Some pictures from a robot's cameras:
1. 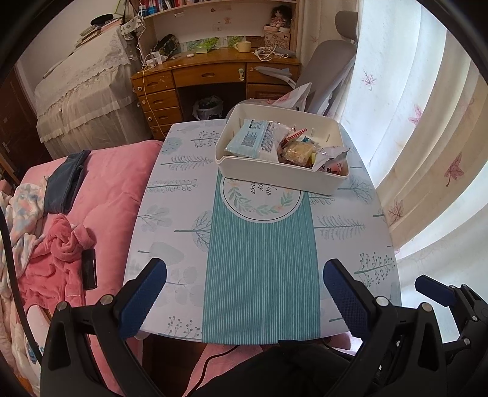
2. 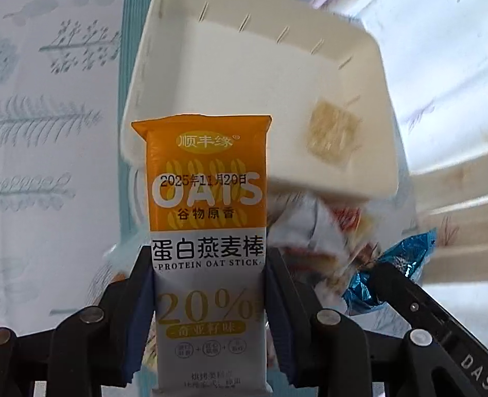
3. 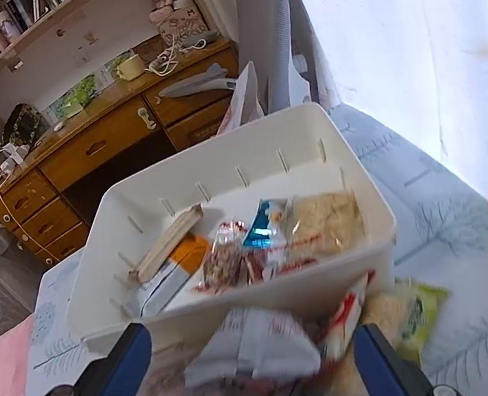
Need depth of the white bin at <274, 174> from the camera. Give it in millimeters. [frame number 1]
420 mm
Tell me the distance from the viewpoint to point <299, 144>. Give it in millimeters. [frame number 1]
470 mm
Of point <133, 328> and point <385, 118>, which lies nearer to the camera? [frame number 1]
Point <133, 328>
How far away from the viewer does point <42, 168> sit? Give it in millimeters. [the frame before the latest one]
300 mm
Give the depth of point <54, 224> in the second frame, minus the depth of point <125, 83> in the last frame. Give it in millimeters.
-932 mm
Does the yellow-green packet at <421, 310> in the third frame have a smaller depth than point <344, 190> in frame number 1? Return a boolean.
True
